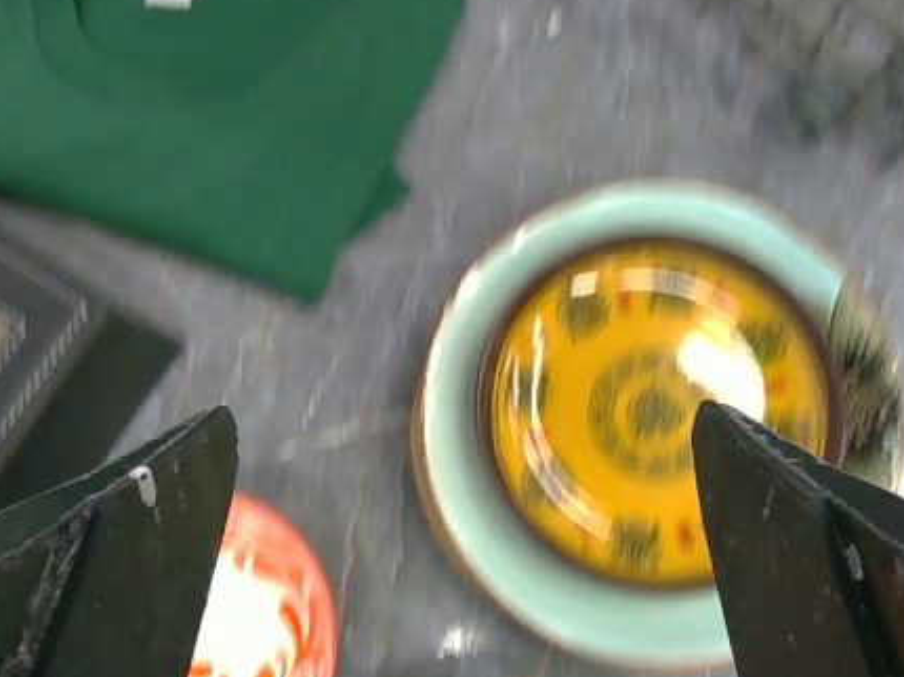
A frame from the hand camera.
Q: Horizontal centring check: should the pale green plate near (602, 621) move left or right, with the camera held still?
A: left
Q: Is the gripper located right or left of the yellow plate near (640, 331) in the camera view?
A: left
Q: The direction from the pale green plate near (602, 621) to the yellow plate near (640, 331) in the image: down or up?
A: up
